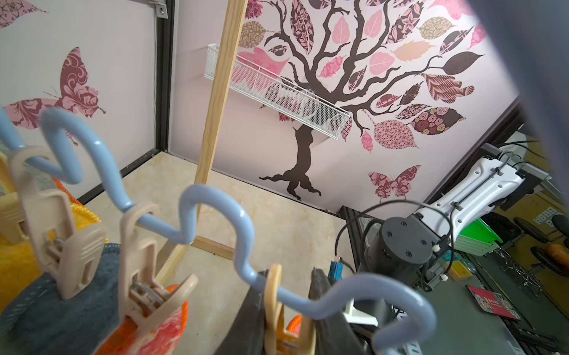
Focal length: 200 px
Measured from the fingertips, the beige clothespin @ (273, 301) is 2.3 centimetres away.
